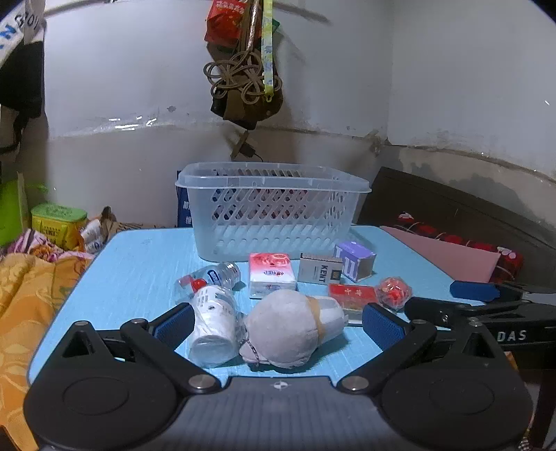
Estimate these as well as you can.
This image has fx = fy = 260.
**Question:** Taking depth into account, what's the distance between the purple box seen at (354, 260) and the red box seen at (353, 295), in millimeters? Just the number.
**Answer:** 79

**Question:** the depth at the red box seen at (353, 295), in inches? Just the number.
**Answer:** 11.1

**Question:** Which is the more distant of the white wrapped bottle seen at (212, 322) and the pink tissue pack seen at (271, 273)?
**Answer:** pink tissue pack

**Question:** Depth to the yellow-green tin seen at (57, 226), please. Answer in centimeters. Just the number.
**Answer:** 79.2

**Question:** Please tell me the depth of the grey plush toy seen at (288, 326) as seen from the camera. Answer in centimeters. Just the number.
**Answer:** 19.7

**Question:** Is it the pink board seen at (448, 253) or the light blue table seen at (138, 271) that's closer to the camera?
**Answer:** light blue table

